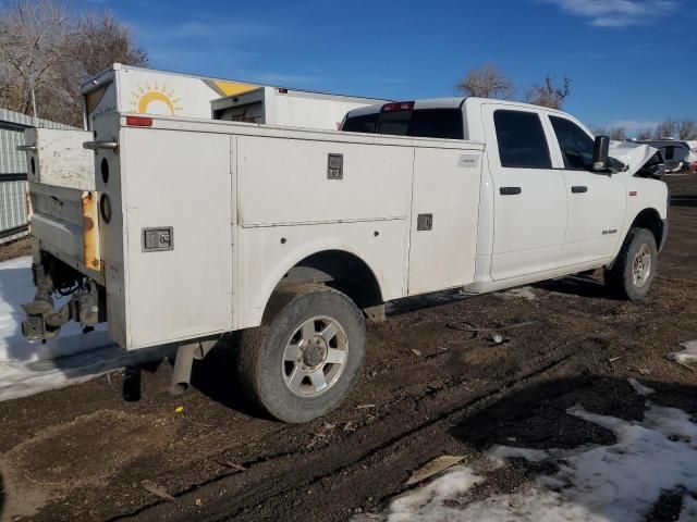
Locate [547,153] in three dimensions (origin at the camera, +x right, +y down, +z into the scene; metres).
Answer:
(1.97, -1.06, 5.76)

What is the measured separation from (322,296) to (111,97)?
6646 millimetres

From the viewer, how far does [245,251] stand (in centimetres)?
342

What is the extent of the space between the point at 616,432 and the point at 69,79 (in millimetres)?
35129

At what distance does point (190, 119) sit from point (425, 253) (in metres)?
2.13

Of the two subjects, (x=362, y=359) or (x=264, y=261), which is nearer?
(x=264, y=261)

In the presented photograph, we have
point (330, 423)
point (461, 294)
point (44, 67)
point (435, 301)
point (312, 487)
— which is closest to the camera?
point (312, 487)

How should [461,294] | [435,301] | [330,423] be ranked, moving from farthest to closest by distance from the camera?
[435,301] > [461,294] > [330,423]

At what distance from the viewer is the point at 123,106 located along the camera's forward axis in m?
8.64

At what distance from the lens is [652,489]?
311 cm

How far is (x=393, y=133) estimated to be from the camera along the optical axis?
5809 millimetres

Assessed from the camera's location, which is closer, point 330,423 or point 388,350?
point 330,423

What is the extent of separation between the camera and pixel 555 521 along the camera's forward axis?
2.85m

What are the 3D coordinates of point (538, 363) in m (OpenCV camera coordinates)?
(1.68, 0.91, 5.13)

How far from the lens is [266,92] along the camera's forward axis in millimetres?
5441

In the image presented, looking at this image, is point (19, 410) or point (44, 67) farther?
point (44, 67)

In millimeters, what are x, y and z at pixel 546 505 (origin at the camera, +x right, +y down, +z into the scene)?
(1013, 1253, 2980)

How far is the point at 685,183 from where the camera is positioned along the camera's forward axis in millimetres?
37562

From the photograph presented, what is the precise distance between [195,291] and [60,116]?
3427 cm

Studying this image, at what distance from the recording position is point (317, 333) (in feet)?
12.8

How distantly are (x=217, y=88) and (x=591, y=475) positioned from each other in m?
9.13

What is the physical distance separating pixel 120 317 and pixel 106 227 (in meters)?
0.49

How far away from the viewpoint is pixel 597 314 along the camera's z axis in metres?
6.74
